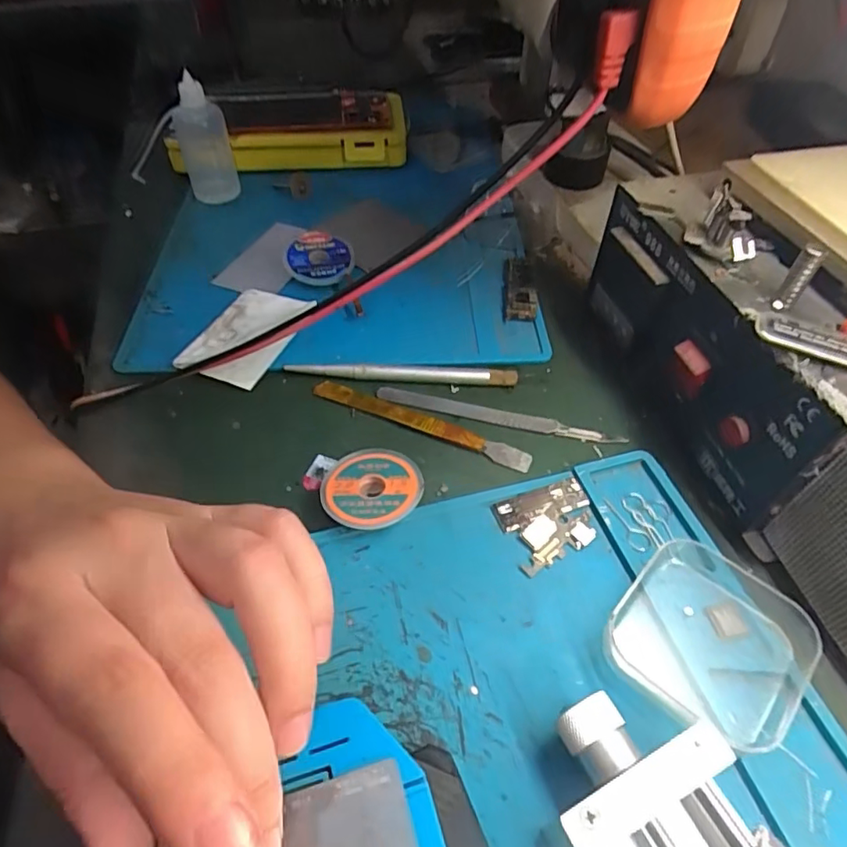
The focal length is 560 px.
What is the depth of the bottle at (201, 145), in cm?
41.5
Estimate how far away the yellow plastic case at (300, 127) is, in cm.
48.5
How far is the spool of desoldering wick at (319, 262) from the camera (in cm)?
36.2
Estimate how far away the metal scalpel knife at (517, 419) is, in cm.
29.5
